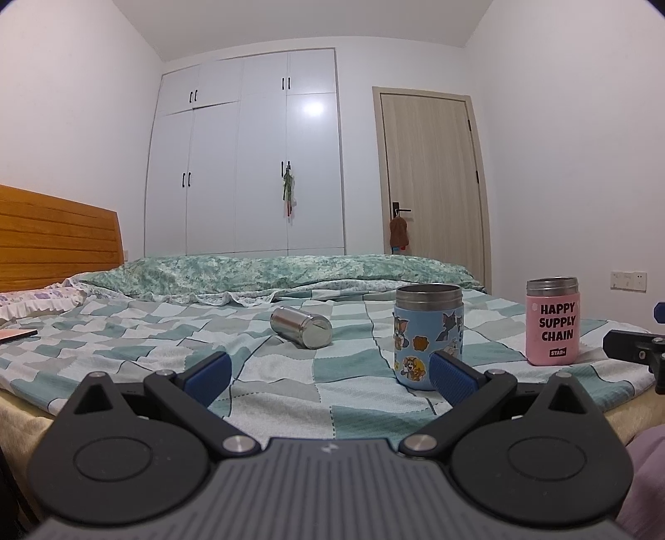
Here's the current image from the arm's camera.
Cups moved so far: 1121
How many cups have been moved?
1121 cups
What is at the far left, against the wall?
A wooden headboard
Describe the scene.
A gripper with two dark fingers faces a bed in a white-walled bedroom. Three metal-rimmed or metallic containers are on the bed, one of them lying on its side. Behind the bed are a tall white wardrobe and a closed light wood door.
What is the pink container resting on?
The bed
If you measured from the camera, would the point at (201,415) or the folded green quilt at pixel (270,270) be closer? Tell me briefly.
That would be the point at (201,415).
